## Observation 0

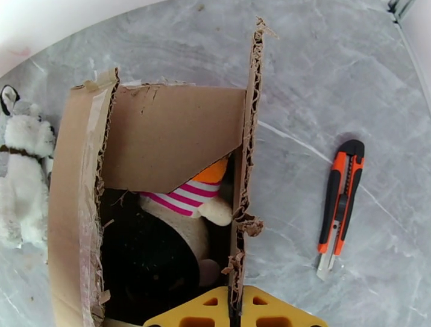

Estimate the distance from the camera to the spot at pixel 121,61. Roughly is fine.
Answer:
14 inches
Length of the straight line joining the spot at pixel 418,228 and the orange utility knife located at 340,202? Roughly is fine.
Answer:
6 inches
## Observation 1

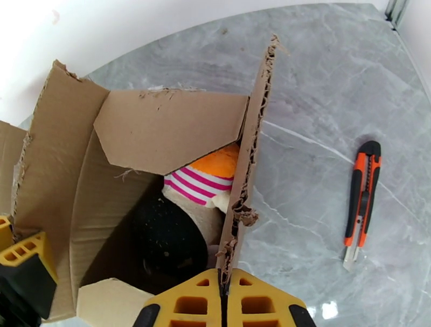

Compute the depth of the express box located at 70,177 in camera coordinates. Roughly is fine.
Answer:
6 inches
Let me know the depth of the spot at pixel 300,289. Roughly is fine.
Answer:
10 inches
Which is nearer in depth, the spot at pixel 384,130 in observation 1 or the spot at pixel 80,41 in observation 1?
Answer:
The spot at pixel 384,130 in observation 1
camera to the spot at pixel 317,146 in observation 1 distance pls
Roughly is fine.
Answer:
11 inches
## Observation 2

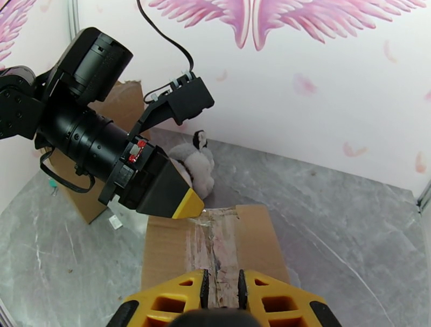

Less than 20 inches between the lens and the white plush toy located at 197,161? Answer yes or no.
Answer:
Yes
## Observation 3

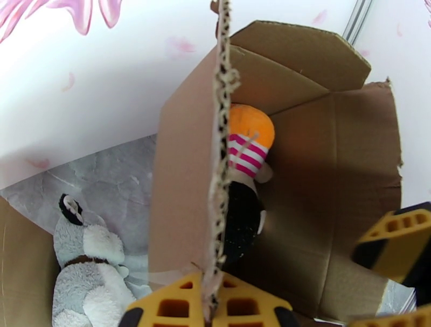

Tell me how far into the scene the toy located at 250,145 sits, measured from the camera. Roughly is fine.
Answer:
9 inches
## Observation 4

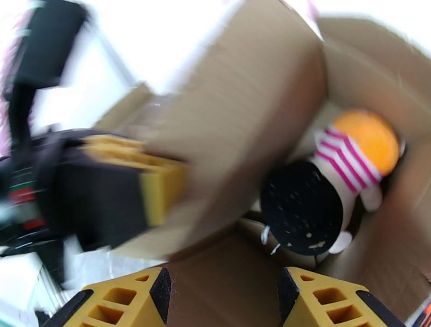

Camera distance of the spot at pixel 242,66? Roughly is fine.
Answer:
5 inches
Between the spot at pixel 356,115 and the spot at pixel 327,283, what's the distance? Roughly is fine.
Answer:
7 inches
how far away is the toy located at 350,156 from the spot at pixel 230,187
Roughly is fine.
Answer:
4 inches
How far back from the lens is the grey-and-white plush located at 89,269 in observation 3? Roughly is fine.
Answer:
9 inches
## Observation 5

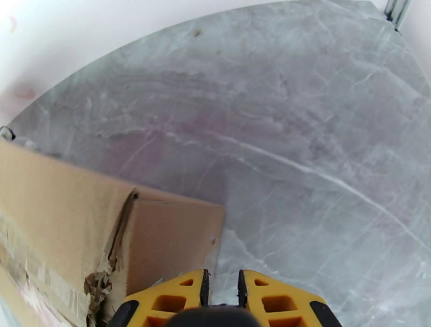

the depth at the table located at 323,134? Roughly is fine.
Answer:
9 inches
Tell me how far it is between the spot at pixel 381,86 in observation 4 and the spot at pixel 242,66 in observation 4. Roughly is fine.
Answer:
4 inches
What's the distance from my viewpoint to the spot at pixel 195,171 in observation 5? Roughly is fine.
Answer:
10 inches
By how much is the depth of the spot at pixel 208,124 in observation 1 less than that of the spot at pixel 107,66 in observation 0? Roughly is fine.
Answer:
8 inches
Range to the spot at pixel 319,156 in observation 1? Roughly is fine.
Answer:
11 inches
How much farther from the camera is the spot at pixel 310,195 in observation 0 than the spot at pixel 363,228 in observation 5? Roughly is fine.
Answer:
4 inches
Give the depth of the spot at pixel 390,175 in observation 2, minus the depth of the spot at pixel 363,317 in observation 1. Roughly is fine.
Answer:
11 inches
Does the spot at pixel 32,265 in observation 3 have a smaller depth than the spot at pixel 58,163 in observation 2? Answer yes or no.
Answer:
Yes
